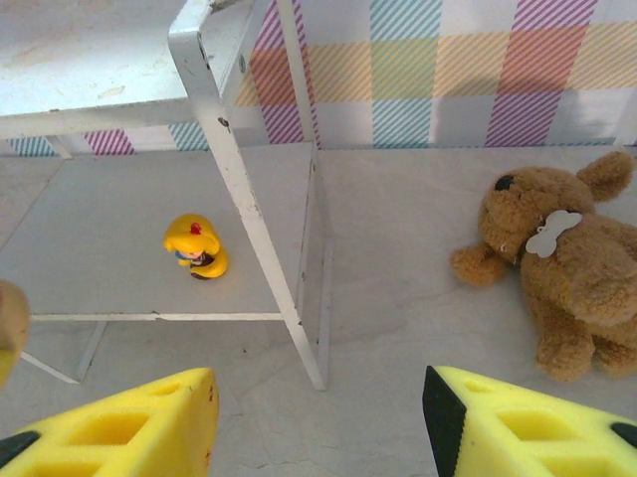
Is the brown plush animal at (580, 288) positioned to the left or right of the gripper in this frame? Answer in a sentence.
To line up with the brown plush animal at (580, 288), the gripper must shift right.
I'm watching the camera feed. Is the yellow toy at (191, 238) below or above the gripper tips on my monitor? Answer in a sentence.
The yellow toy at (191, 238) appears above the gripper tips in the image.
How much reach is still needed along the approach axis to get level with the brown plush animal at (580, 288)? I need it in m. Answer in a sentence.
Only counting the approach direction, the brown plush animal at (580, 288) is forward of the fingertip plane by 0.191 metres.
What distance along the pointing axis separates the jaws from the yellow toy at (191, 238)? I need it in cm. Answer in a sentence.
The along-axis distance from the fingertips to the yellow toy at (191, 238) works out to 17.8 centimetres.
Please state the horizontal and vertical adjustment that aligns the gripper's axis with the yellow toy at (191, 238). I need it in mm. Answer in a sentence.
To center the yellow toy at (191, 238) on the tool axis, the gripper moves 88 millimetres to the left and 47 millimetres down.
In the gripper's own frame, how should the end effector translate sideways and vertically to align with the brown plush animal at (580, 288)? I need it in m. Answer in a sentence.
To center the brown plush animal at (580, 288) on the tool axis, the gripper moves 0.209 metres to the right and 0.098 metres down.
